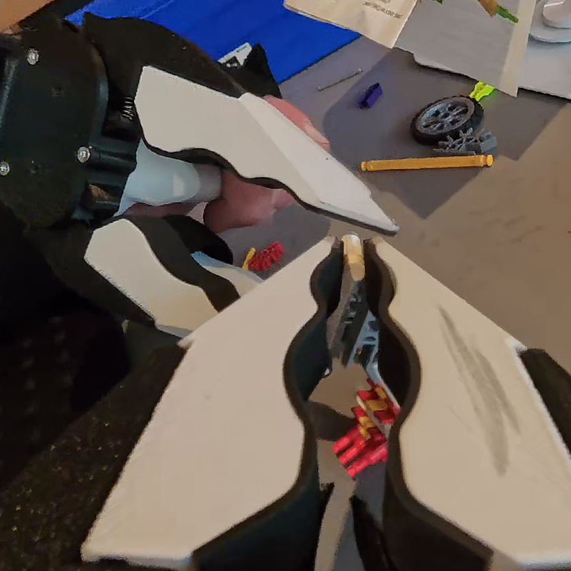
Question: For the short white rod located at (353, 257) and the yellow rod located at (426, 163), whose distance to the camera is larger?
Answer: Of the short white rod located at (353, 257) and the yellow rod located at (426, 163), the one with the larger depth is the yellow rod.

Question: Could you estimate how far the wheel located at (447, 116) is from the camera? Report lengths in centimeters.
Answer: The depth of the wheel located at (447, 116) is 33.8 cm.

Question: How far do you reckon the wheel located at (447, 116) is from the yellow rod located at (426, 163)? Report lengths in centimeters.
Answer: Taking depth into account, the wheel located at (447, 116) and the yellow rod located at (426, 163) are 4.6 cm apart.

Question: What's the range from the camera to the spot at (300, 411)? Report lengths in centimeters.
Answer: From the lens, the spot at (300, 411) is about 8.4 cm away.

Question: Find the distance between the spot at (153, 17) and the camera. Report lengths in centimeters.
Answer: The distance between the lens and the spot at (153, 17) is 44.8 cm.

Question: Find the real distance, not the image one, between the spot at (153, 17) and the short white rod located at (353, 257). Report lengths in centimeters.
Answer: In the real scene, the spot at (153, 17) and the short white rod located at (353, 257) are separated by 38.8 cm, point to point.

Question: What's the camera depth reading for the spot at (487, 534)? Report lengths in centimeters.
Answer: The distance between the lens and the spot at (487, 534) is 6.2 cm.

